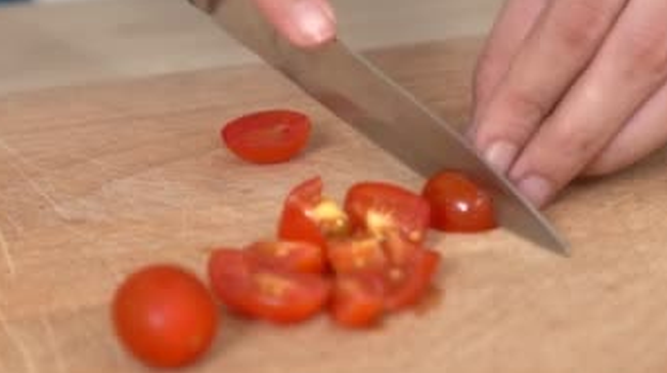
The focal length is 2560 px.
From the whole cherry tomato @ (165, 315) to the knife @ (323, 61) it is 11 cm.
